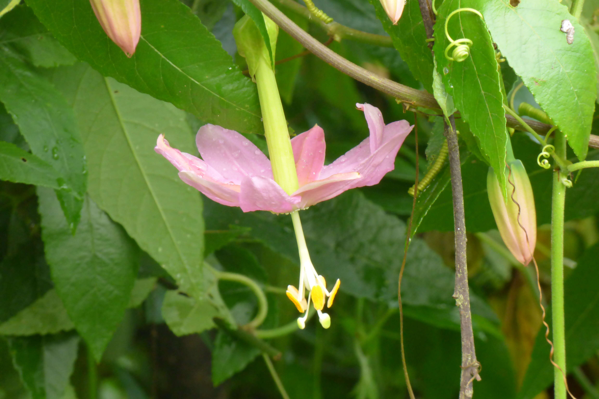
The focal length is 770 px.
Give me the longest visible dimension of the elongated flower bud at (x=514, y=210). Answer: 32 mm
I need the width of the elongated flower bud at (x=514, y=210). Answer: 13 mm
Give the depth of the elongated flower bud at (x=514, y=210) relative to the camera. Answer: 237 mm
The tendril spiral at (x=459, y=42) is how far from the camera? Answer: 222 mm
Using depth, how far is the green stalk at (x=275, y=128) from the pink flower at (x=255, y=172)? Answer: 21 mm
